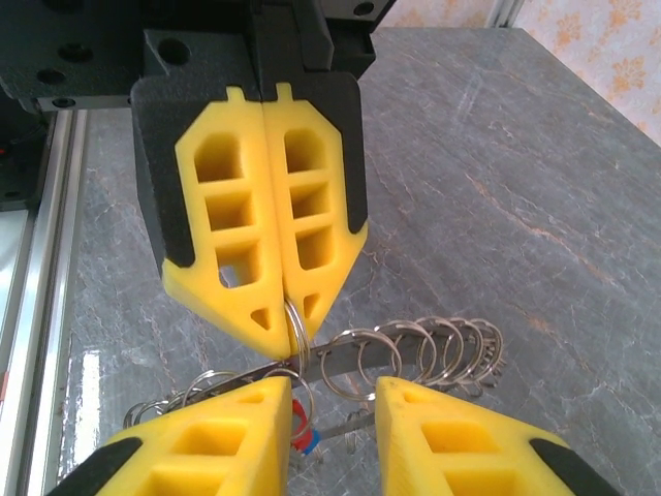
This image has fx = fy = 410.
**What's the 3D distance the spot at (602, 104) to the spot at (181, 333)? Use a full sentence.**
A string stretched from the spot at (602, 104) to the spot at (181, 333) would measure 65.8 cm.

**Could you work out the distance between the spot at (429, 134) and the spot at (197, 251)? Use a full sentence.**
The distance from the spot at (429, 134) to the spot at (197, 251) is 44.9 cm.

**How much further from the lens than the spot at (232, 343) is the spot at (429, 134)? Use a full sentence.**
Compared with the spot at (232, 343), the spot at (429, 134) is farther from the lens by 19.6 cm.

**How far is the spot at (181, 333) from where the picture was taken? Use a full sentence.**
From where the picture was taken, the spot at (181, 333) is about 29.4 cm away.

**how much deeper in the frame is the spot at (122, 268) than the spot at (197, 251)
Use a full sentence.**
The distance from the camera to the spot at (122, 268) exceeds that to the spot at (197, 251) by 23.4 cm.

**What depth would a depth sensor at the camera report for the spot at (602, 104)? Use a full sentence.**
In camera coordinates, the spot at (602, 104) has a depth of 59.9 cm.

**Report the depth value at the spot at (85, 318). Use a full sentence.**
The z-distance from the camera to the spot at (85, 318) is 29.1 cm.

**I want to know how far the spot at (232, 343) is from the spot at (85, 318). Use a full sentence.**
The estimated distance from the spot at (85, 318) to the spot at (232, 343) is 10.9 cm.

